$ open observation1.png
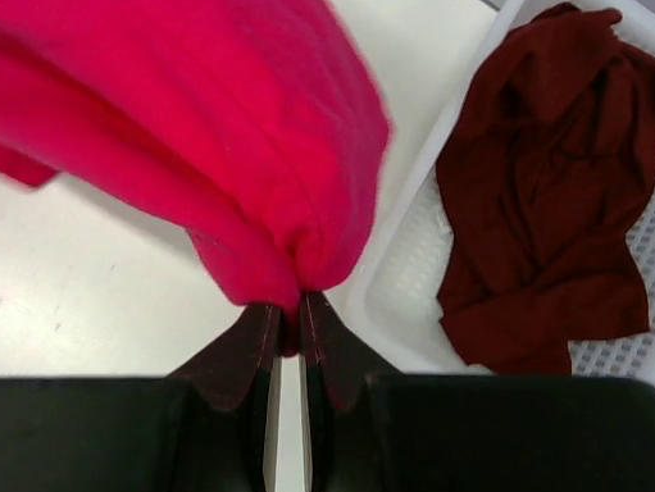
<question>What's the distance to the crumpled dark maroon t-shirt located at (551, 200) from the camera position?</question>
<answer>50.9 cm</answer>
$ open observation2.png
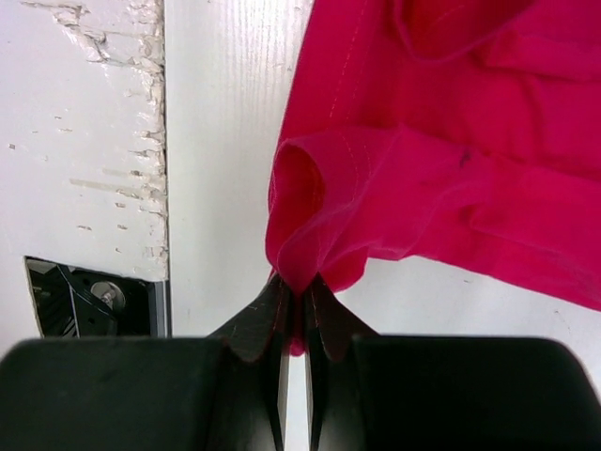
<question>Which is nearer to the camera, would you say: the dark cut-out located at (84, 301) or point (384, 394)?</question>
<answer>point (384, 394)</answer>
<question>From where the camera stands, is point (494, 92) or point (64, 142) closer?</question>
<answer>point (494, 92)</answer>
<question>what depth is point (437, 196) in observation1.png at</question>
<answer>49.3 cm</answer>
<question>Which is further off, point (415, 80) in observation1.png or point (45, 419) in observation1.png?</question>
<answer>point (415, 80) in observation1.png</answer>
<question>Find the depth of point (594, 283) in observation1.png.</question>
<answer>47.6 cm</answer>
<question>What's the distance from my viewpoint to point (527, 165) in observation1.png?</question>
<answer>49.9 cm</answer>
